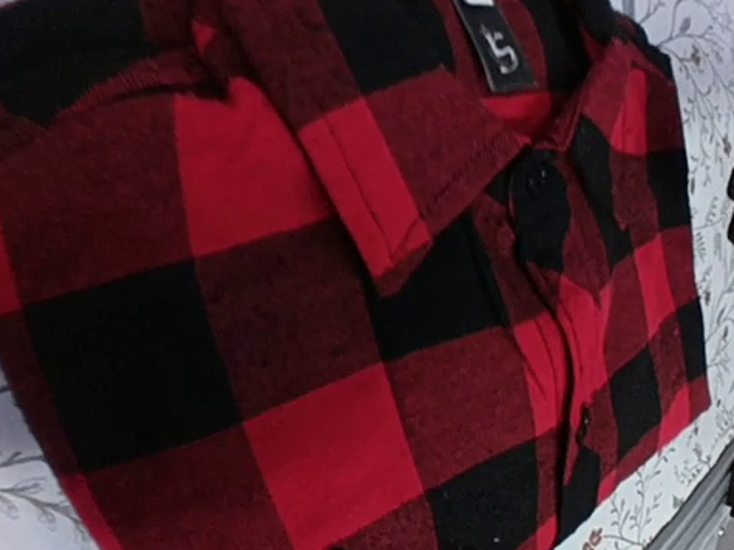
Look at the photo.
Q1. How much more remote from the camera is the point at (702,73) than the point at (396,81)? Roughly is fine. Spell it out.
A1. Seven inches.

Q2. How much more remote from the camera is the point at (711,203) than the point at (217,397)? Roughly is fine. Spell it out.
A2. Eight inches.

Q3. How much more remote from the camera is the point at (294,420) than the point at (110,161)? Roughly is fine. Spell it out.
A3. One inch.

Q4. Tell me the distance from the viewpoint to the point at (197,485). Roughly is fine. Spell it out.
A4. Four inches.

